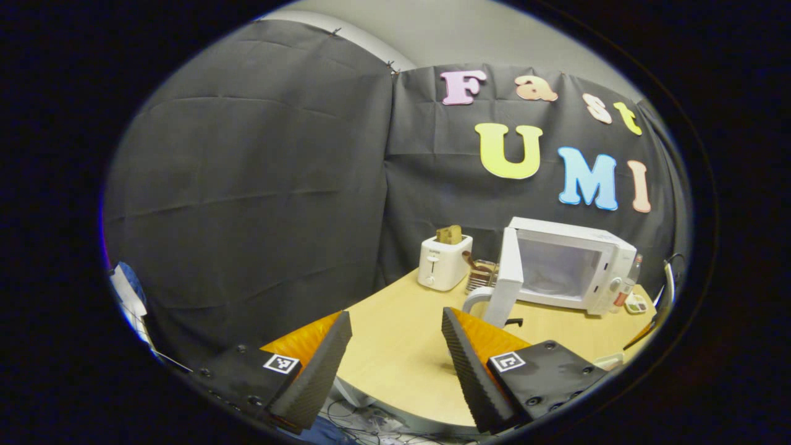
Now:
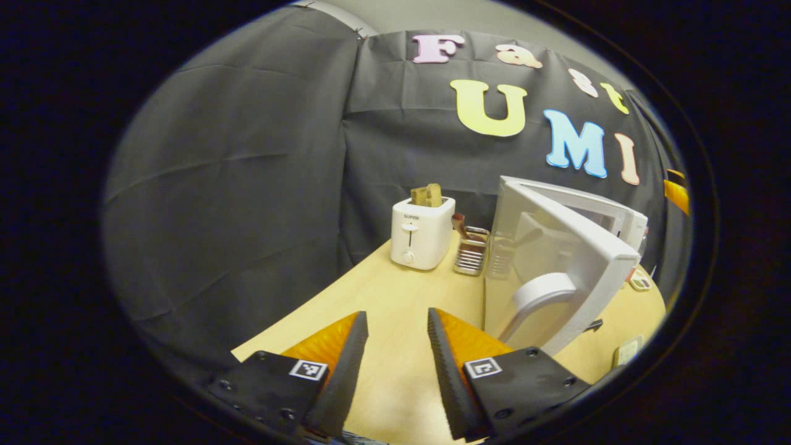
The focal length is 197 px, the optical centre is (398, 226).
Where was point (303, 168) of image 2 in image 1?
[351, 204]
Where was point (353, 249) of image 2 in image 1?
[388, 273]
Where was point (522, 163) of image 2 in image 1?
[536, 202]
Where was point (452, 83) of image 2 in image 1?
[476, 126]
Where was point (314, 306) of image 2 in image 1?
[356, 310]
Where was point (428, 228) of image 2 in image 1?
[446, 260]
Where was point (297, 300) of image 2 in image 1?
[334, 310]
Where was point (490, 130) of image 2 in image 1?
[508, 173]
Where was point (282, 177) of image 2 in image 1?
[335, 210]
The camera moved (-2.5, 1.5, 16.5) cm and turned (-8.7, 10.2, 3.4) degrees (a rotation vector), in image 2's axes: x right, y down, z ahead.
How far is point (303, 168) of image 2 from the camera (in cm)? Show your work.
Match in image 1: (351, 204)
Lens distortion: too large to triangulate
Estimated depth ≈ 65.2 cm
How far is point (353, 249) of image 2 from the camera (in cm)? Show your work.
Match in image 1: (388, 273)
Lens distortion: small
Corrected for the turn = (388, 273) rotated by (8.7, -10.2, -3.4) degrees = (355, 244)
Shift in y = 244 − 249 = -5 px, too small to triangulate
Estimated depth ≈ 103.4 cm
